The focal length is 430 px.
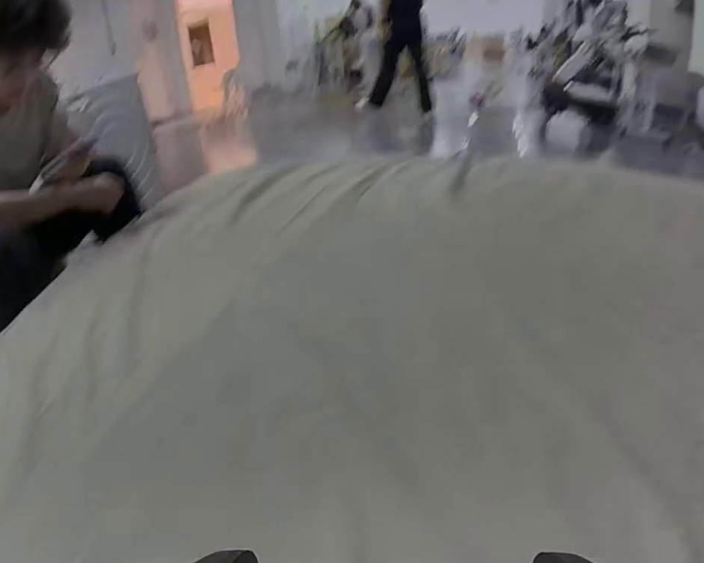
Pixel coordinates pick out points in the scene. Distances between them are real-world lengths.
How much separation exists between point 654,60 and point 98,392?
14.387 ft

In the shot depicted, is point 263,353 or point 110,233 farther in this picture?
point 110,233

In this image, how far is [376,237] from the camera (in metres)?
0.671

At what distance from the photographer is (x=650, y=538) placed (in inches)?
7.88

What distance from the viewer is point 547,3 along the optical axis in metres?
4.633

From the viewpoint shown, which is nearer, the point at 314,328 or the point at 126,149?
the point at 314,328

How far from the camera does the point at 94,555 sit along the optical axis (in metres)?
0.258

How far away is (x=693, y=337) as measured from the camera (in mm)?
363

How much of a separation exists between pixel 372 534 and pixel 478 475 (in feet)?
0.293

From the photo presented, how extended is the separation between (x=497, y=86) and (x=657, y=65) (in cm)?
263.4

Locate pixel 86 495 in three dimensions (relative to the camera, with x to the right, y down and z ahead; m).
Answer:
(-0.253, 0.181, 0.313)

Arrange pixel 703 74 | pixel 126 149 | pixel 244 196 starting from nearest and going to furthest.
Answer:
pixel 244 196 < pixel 126 149 < pixel 703 74

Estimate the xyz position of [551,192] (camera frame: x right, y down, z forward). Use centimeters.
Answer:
(38.3, -18.7, 77.5)

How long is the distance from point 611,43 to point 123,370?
166.93 inches

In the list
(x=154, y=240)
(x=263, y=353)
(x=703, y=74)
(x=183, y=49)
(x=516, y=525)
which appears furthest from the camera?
(x=183, y=49)

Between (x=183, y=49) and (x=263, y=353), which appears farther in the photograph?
(x=183, y=49)

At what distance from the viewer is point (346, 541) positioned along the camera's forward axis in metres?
0.248

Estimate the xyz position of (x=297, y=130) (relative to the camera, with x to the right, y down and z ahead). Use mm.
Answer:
(-689, -1874, 5127)

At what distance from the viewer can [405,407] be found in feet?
1.146

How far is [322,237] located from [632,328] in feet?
1.585

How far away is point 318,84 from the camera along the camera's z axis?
239.80 inches

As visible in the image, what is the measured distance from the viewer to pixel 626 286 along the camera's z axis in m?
0.465

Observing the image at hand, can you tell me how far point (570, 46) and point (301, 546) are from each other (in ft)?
13.866
